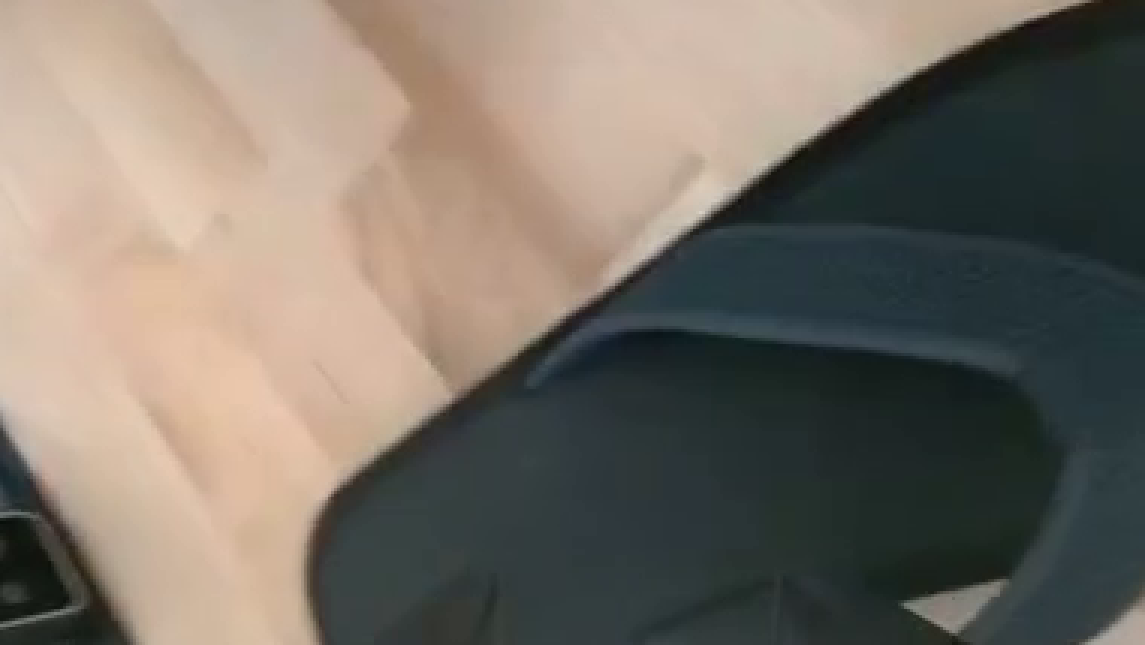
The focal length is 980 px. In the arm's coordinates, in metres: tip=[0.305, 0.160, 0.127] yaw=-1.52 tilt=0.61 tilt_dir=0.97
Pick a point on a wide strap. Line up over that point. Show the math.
Wide strap: at (1131, 357)
Going straight down, the gripper lands at: (868, 506)
Offset right in the picture ≈ 0.050 m
Offset up in the picture ≈ 0.031 m
Picture right, in the arm's axes = (cos(yaw), sin(yaw)) = (cos(-1.52), sin(-1.52)) = (0.051, -0.999)
Picture up, in the arm's axes = (-sin(yaw), cos(yaw)) = (0.999, 0.051)
Move = offset right · picture right + offset up · picture up = 0.050 · (0.051, -0.999) + 0.031 · (0.999, 0.051) = (0.034, -0.048) m
New position = tip + move = (0.305, 0.160) + (0.034, -0.048) = (0.339, 0.112) m
Length of the move = √(0.034² + (-0.048)²) = 0.059 m
Lined up already (within 0.02 m)? 0.059 ≥ 0.02, so no
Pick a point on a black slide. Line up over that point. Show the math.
Black slide: at (812, 429)
Going straight down, the gripper lands at: (868, 506)
Offset right in the picture ≈ -0.011 m
Offset up in the picture ≈ 0.017 m
Picture right, in the arm's axes = (cos(yaw), sin(yaw)) = (cos(-1.52), sin(-1.52)) = (0.051, -0.999)
Picture up, in the arm's axes = (-sin(yaw), cos(yaw)) = (0.999, 0.051)
Move = offset right · picture right + offset up · picture up = -0.011 · (0.051, -0.999) + 0.017 · (0.999, 0.051) = (0.016, 0.012) m
New position = tip + move = (0.305, 0.160) + (0.016, 0.012) = (0.321, 0.172) m
Length of the move = √(0.016² + 0.012²) = 0.02000 m
Lined up already (within 0.02 m)? 0.02000 ≥ 0.02, so no
